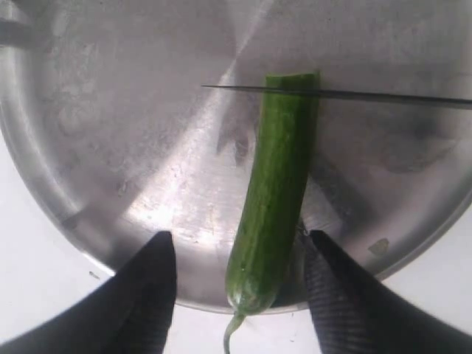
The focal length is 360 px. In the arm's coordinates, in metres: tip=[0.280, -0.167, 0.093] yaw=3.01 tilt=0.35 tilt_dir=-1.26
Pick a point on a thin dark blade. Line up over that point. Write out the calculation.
Thin dark blade: pixel (459, 103)
Where the gripper would land: (260, 214)
Offset right in the picture ≈ 0.093 m
Offset up in the picture ≈ 0.057 m
Picture right, in the arm's axes = (cos(yaw), sin(yaw)) = (cos(3.01), sin(3.01)) = (-0.991, 0.131)
Picture up, in the arm's axes = (-sin(yaw), cos(yaw)) = (-0.131, -0.991)
Move = offset right × picture right + offset up × picture up = 0.093 × (-0.991, 0.131) + 0.057 × (-0.131, -0.991) = (-0.100, -0.044) m
New position = tip + move = (0.280, -0.167) + (-0.100, -0.044) = (0.180, -0.211) m
Length of the move = √((-0.100)² + (-0.044)²) = 0.109 m
Lined up to begin with (within 0.02 m)? 0.109 ≥ 0.02, so no
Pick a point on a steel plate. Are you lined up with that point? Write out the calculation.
Steel plate: pixel (128, 151)
Where the gripper would land: (260, 214)
Offset right in the picture ≈ -0.074 m
Offset up in the picture ≈ 0.034 m
Picture right, in the arm's axes = (cos(yaw), sin(yaw)) = (cos(3.01), sin(3.01)) = (-0.991, 0.131)
Picture up, in the arm's axes = (-sin(yaw), cos(yaw)) = (-0.131, -0.991)
Move = offset right × picture right + offset up × picture up = -0.074 × (-0.991, 0.131) + 0.034 × (-0.131, -0.991) = (0.069, -0.043) m
New position = tip + move = (0.280, -0.167) + (0.069, -0.043) = (0.349, -0.210) m
Length of the move = √(0.069² + (-0.043)²) = 0.081 m
Lined up (within 0.02 m)? 0.081 ≥ 0.02, so no
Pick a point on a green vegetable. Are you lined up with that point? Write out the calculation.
Green vegetable: pixel (289, 108)
Where the gripper would land: (260, 214)
Offset right in the picture ≈ 0.015 m
Offset up in the picture ≈ 0.052 m
Picture right, in the arm's axes = (cos(yaw), sin(yaw)) = (cos(3.01), sin(3.01)) = (-0.991, 0.131)
Picture up, in the arm's axes = (-sin(yaw), cos(yaw)) = (-0.131, -0.991)
Move = offset right × picture right + offset up × picture up = 0.015 × (-0.991, 0.131) + 0.052 × (-0.131, -0.991) = (-0.022, -0.050) m
New position = tip + move = (0.280, -0.167) + (-0.022, -0.050) = (0.258, -0.217) m
Length of the move = √((-0.022)² + (-0.050)²) = 0.055 m
Lined up (within 0.02 m)? 0.055 ≥ 0.02, so no
